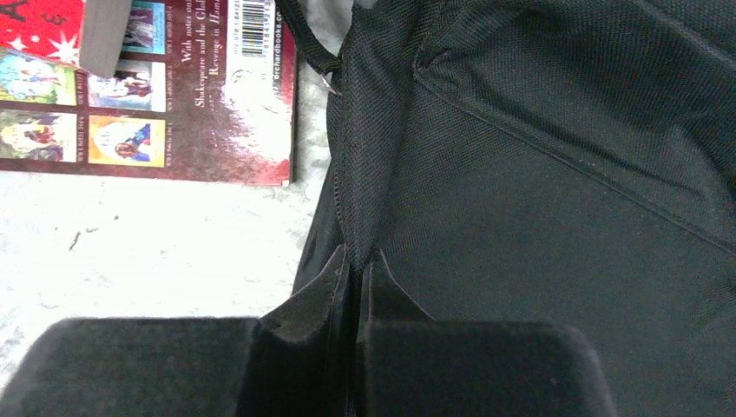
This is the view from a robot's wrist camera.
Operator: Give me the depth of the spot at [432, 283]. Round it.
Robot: 19 centimeters.
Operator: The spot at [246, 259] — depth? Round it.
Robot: 19 centimeters.
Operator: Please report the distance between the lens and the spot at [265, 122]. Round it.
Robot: 17 centimeters.
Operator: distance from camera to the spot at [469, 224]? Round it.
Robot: 19 centimeters.
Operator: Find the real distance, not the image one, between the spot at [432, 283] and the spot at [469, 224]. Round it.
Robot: 3 centimeters.
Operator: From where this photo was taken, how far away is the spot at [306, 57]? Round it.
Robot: 17 centimeters.
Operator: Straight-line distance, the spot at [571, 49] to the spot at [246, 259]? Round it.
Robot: 18 centimeters.
